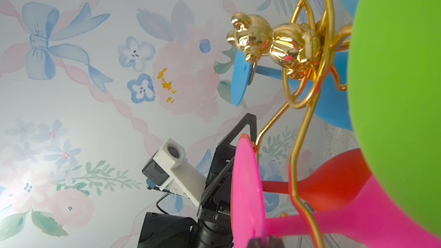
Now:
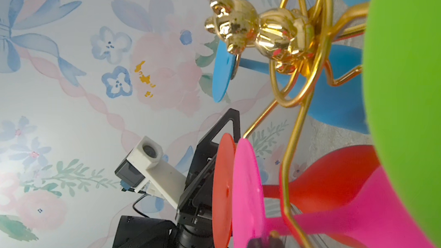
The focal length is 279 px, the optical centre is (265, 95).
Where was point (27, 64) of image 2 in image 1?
[61, 72]
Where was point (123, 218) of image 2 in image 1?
[148, 215]
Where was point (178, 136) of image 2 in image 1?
[197, 139]
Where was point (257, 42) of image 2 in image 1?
[270, 52]
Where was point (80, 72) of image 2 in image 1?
[108, 79]
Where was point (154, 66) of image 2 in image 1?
[175, 73]
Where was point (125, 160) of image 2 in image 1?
[151, 160]
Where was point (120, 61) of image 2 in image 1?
[144, 69]
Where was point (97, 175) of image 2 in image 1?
[122, 176]
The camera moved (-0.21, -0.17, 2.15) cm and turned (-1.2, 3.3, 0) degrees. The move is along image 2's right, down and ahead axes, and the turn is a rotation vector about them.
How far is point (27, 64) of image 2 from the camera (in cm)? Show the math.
In image 1: (61, 72)
Lens distortion: small
Without the rotation = (61, 72) rotated by (1.2, -3.3, 0) degrees = (35, 65)
Shift in x = 35 - 27 = 8 px, too small to triangulate
Estimated depth ≈ 52.4 cm
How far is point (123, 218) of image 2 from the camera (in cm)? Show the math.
In image 1: (148, 215)
Lens distortion: small, but non-square pixels can throw off triangulation
Estimated depth ≈ 35.1 cm
